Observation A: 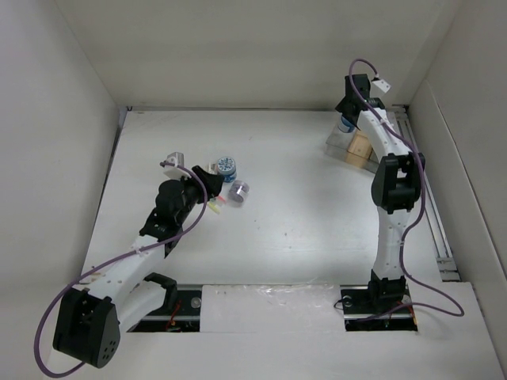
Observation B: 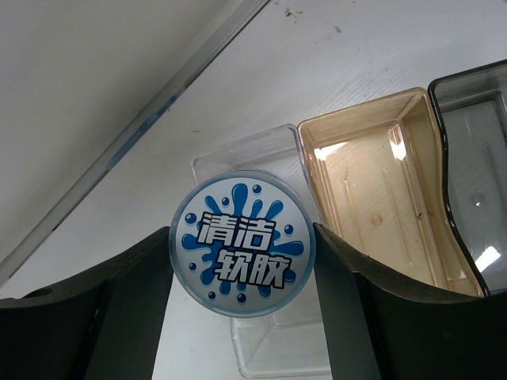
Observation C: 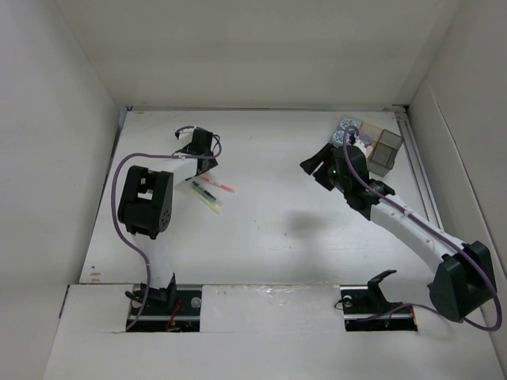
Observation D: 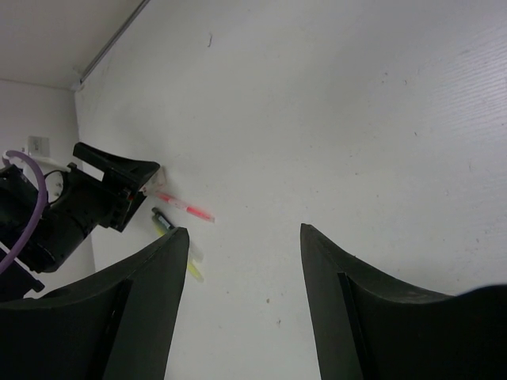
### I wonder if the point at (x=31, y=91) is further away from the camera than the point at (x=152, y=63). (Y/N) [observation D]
Y.

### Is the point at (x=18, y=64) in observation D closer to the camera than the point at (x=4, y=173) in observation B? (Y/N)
N.

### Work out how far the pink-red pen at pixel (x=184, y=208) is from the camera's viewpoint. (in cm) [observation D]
47.3 cm.

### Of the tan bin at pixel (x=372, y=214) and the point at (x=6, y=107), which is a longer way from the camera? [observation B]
The tan bin at pixel (x=372, y=214).

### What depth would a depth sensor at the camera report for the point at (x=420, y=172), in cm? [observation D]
25.4 cm.

